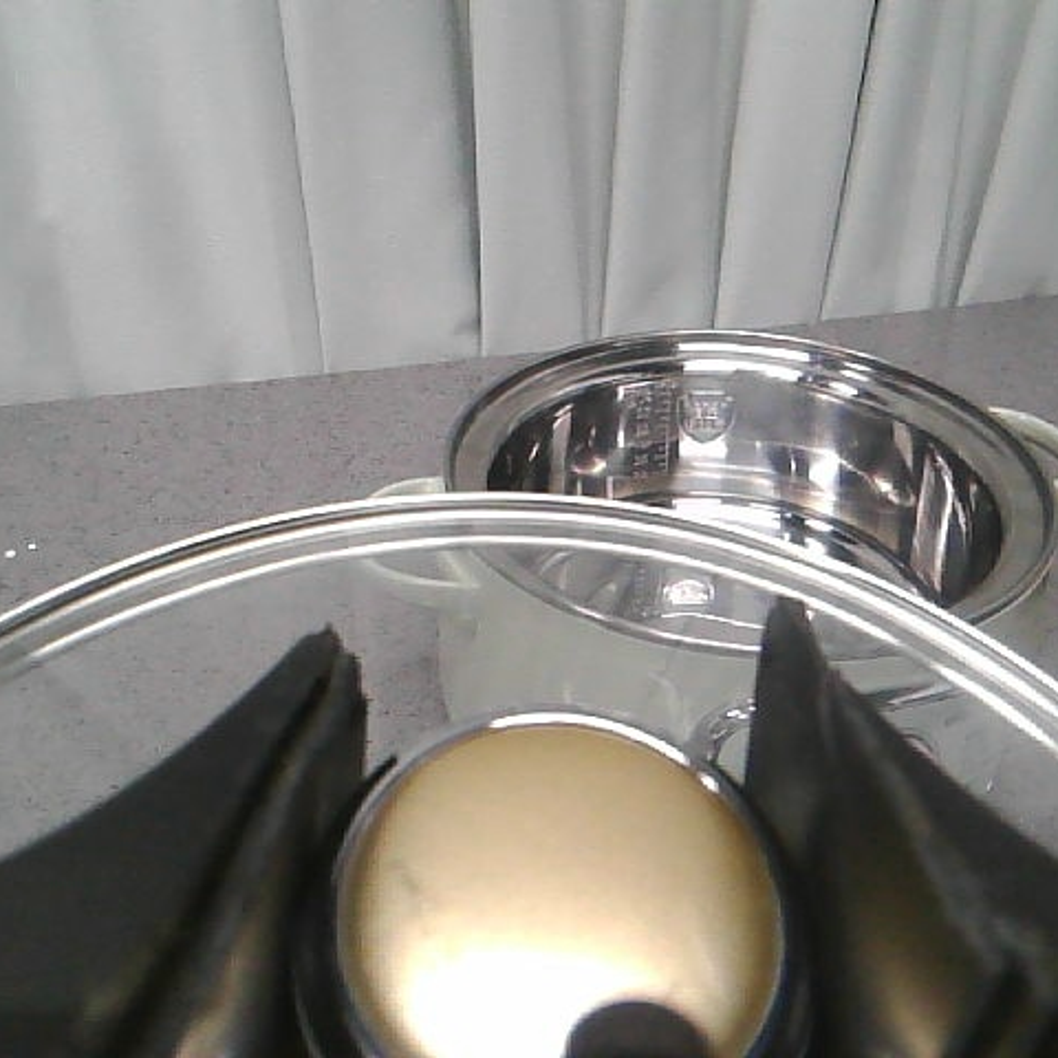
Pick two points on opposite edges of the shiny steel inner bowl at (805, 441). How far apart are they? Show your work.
Actual size ≈ 23.1 cm
Edge pixels: (502, 382), (1053, 521)
Size in pixels = sqrt((1053 - 502)^2 + (521 - 382)^2) = 568 px
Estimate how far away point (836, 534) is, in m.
0.515
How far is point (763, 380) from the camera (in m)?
0.519
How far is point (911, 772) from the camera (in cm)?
9.1
